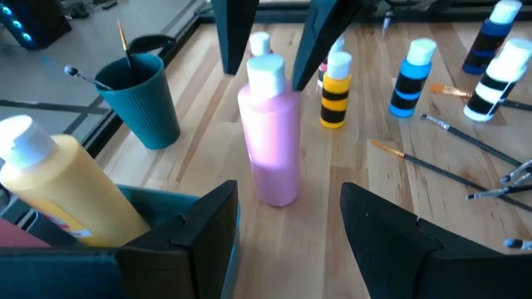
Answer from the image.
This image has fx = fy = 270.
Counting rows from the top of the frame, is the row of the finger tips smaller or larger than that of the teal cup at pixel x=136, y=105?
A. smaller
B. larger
B. larger
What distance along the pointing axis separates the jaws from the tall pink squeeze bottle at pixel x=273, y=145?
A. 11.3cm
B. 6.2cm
A. 11.3cm
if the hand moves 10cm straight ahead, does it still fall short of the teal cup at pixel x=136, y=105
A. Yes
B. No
A. Yes
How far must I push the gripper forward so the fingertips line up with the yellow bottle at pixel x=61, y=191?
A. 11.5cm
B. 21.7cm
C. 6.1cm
C. 6.1cm
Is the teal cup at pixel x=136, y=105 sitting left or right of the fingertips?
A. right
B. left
B. left
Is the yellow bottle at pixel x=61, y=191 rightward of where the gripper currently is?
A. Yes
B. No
B. No
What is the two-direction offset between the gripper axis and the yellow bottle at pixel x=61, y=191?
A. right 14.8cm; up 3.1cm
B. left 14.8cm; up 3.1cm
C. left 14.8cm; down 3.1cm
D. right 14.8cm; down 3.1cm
C. left 14.8cm; down 3.1cm
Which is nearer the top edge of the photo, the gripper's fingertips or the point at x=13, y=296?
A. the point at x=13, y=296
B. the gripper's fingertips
B. the gripper's fingertips
